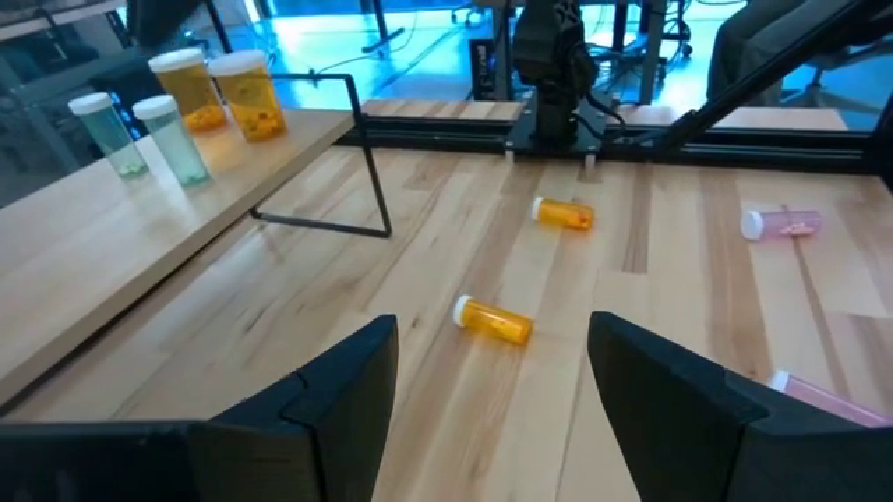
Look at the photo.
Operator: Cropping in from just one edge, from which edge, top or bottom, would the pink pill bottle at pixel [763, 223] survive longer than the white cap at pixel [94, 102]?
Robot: Top.
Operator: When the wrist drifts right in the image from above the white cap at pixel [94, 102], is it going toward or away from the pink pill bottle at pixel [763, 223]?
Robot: Toward.
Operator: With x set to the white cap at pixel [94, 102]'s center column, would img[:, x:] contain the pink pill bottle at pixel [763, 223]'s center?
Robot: Yes.
